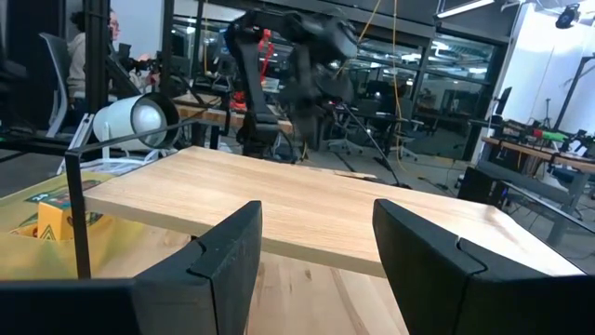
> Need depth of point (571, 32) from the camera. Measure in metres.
Around 3.346 m.
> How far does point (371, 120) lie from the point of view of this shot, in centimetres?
Its depth is about 446.3 cm.
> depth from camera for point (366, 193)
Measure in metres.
Maybe 0.350 m.
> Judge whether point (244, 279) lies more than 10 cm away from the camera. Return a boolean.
false
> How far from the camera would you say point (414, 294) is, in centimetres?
Roughly 8.0 cm from the viewpoint.
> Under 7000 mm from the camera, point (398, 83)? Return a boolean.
true
